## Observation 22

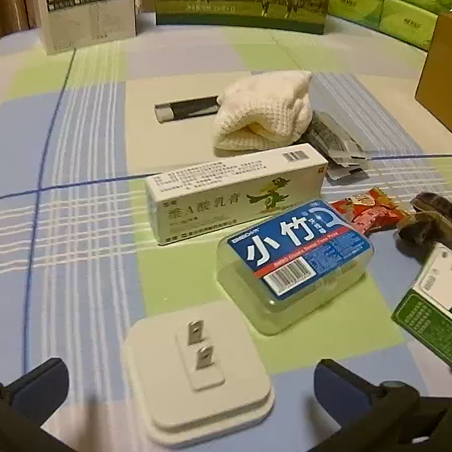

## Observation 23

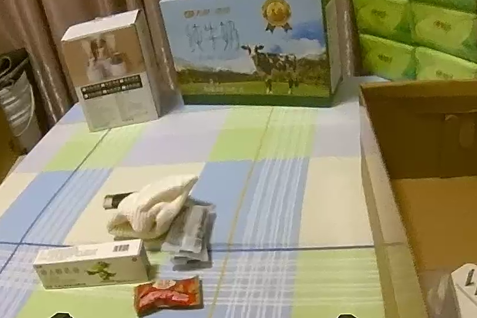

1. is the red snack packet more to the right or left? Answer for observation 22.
right
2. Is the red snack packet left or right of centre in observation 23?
left
